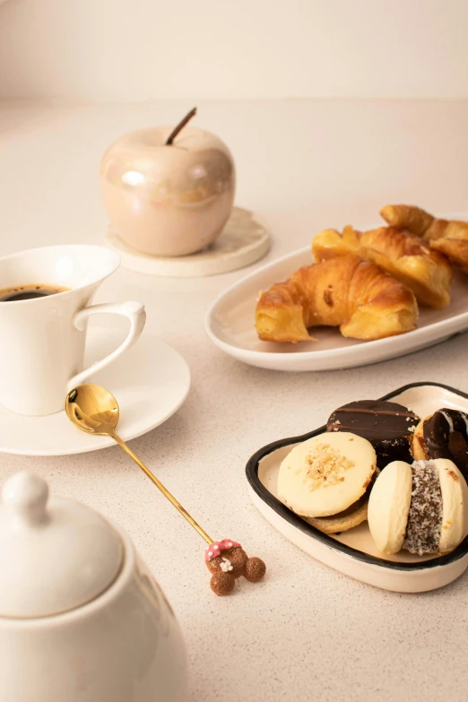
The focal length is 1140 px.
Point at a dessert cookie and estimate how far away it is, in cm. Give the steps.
Position in the image: (328, 480)
Edges: (306, 516), (356, 436)
Apparent span = √((356 − 306)² + (516 − 436)²) = 94 px
Actual span ≈ 4.5 cm
Distance = focal length × actual span ÷ apparent span = 1140 × 4.5 ÷ 94 = 54.6 cm
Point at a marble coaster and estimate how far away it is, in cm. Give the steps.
Position in the image: (210, 259)
Edges: (122, 264), (269, 239)
Apparent span = √((269 − 122)² + (264 − 239)²) = 149 px
Actual span ≈ 11.5 cm
Distance = focal length × actual span ÷ apparent span = 1140 × 11.5 ÷ 149 = 88.0 cm
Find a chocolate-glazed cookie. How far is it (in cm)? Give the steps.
Position in the image: (377, 427)
Edges: (335, 410), (408, 440)
Apparent span = √((408 − 335)² + (440 − 410)²) = 79 px
Actual span ≈ 3.9 cm
Distance = focal length × actual span ÷ apparent span = 1140 × 3.9 ÷ 79 = 56.3 cm
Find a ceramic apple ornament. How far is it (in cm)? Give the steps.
Position in the image: (169, 187)
Edges: (108, 214), (231, 160)
Apparent span = √((231 − 108)² + (214 − 160)²) = 134 px
Actual span ≈ 9.9 cm
Distance = focal length × actual span ÷ apparent span = 1140 × 9.9 ÷ 134 = 84.2 cm
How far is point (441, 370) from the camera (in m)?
0.70
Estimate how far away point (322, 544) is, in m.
0.53
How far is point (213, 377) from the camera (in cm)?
70.2
